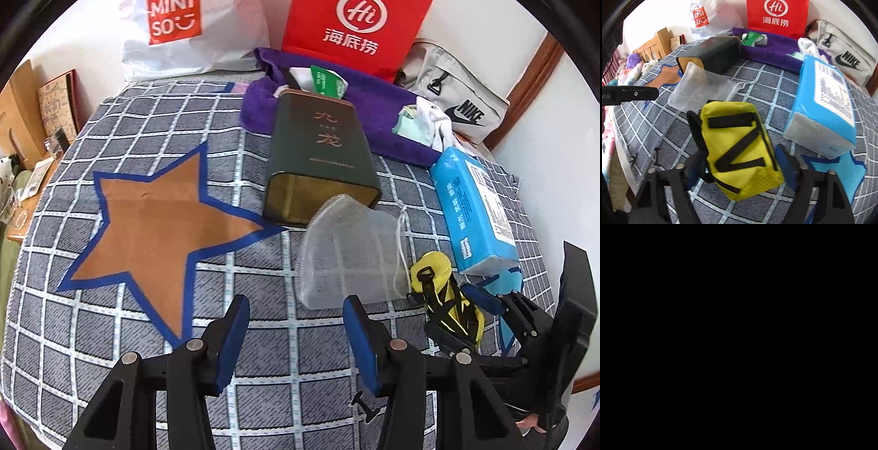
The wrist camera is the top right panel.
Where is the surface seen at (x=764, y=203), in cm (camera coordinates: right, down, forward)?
(2.4, 9.1, 8.4)

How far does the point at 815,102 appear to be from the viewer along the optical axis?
83 millimetres

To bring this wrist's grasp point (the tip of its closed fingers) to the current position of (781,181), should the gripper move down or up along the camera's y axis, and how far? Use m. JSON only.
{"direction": "down", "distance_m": 0.023}

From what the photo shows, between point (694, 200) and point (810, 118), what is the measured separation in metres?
0.147

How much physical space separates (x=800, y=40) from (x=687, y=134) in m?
0.307

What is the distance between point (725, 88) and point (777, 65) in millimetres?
127

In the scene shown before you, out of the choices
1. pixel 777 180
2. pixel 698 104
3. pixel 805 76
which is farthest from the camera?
pixel 698 104

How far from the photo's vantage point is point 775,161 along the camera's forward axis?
0.309 ft

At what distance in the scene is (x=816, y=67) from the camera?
0.118m

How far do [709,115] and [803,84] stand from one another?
108mm

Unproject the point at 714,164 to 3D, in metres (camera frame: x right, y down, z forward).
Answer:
(-0.026, 0.044, 0.091)

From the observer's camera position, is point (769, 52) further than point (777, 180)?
Yes

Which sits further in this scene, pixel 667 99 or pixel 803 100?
pixel 667 99

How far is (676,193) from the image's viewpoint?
1.61 inches

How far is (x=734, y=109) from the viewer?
0.368ft

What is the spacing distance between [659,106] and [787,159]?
217 mm

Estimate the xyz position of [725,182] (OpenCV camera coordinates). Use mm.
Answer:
(-15, 57, 80)

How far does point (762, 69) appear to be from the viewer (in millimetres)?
203

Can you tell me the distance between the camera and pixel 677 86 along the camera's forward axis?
15.7 centimetres

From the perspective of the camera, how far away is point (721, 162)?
0.093 metres

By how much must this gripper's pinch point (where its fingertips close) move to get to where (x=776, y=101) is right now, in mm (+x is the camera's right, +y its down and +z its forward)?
(52, -61, 27)

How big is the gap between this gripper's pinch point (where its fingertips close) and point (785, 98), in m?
0.099

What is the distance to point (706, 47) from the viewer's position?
147 millimetres

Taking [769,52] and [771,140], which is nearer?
[771,140]

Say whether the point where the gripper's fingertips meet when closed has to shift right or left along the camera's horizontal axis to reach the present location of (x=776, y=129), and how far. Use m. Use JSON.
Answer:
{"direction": "right", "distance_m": 0.043}

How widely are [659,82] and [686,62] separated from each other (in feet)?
0.433

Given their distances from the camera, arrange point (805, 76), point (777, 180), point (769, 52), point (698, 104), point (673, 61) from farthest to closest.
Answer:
point (673, 61), point (769, 52), point (698, 104), point (805, 76), point (777, 180)
